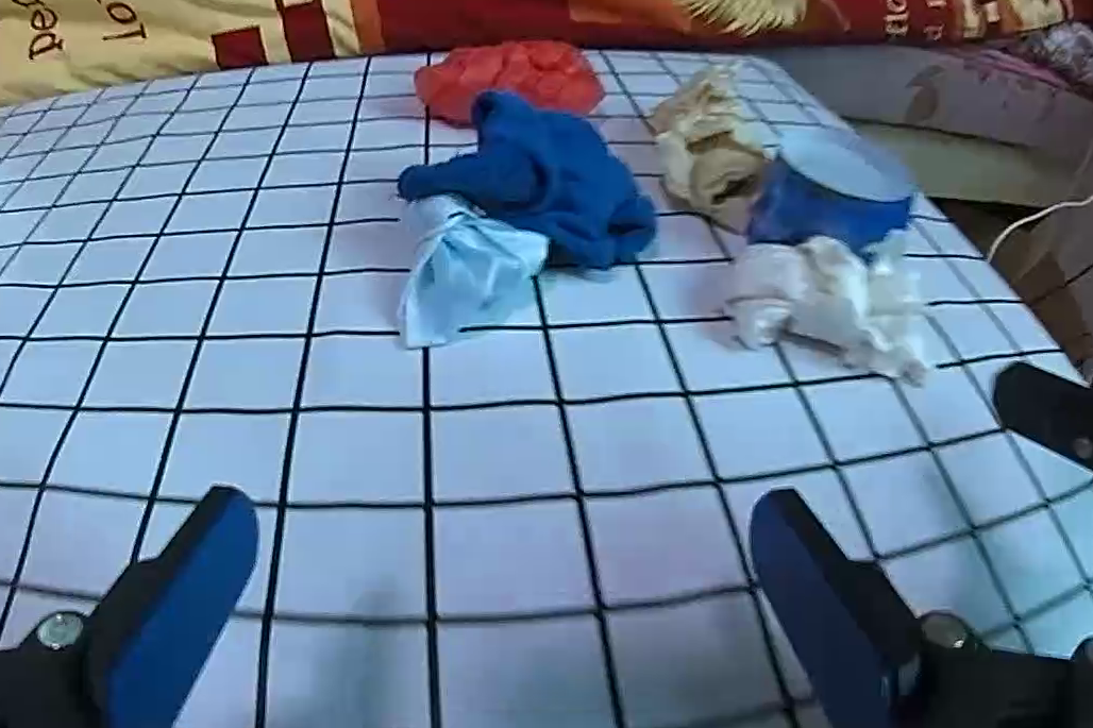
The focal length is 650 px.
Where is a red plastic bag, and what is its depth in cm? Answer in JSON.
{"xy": [548, 72], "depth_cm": 35.3}
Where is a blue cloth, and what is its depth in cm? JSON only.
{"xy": [542, 168], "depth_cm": 24.9}
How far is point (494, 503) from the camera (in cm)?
19.0
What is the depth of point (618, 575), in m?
0.171
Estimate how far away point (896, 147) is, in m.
0.655
